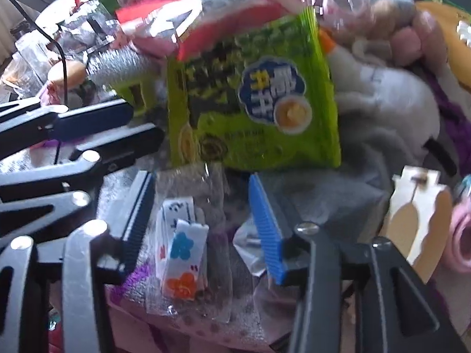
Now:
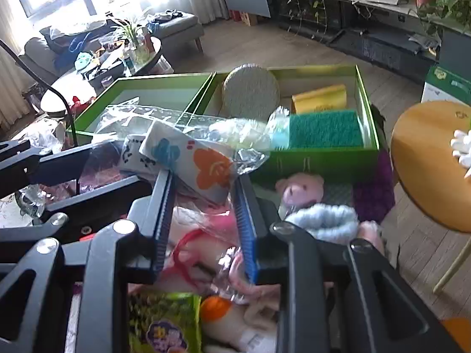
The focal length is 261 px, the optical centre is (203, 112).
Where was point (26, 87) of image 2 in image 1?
[14, 24]
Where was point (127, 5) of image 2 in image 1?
out of view
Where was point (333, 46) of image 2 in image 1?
out of view
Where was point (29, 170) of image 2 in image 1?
moved
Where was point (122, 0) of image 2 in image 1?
out of view
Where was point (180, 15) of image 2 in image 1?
out of view
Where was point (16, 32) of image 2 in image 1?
out of view
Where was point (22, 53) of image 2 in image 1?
out of view
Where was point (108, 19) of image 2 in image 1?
out of view
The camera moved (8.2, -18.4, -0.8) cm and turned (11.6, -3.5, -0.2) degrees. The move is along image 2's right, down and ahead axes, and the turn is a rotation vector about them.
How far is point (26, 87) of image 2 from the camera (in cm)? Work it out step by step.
In image 1: (14, 24)
Lens distortion: too large to triangulate
Depth by eye ≈ 219.3 cm
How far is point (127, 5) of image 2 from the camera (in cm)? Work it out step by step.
In image 1: out of view, so can't triangulate
Depth by eye ≈ 243.8 cm
